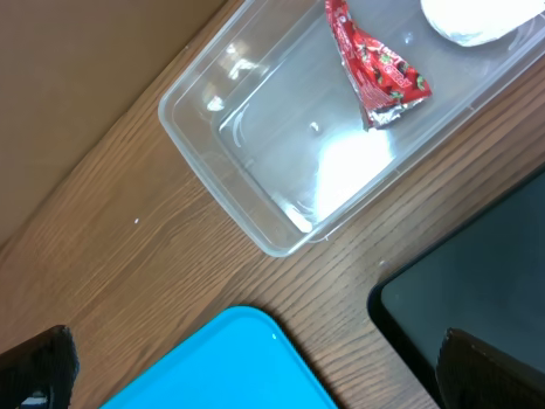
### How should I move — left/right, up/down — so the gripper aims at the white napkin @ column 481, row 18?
The horizontal and vertical correction to target the white napkin @ column 481, row 18 is 7.4 inches to the right and 3.4 inches up.

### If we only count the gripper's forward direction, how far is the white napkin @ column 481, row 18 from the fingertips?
Along where the gripper points, the separation between its tips and the white napkin @ column 481, row 18 is 11.1 inches.

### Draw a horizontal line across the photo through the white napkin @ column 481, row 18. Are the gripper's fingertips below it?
Yes.

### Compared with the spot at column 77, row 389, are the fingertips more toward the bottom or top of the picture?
The fingertips are nearer the top of the picture than the spot at column 77, row 389.

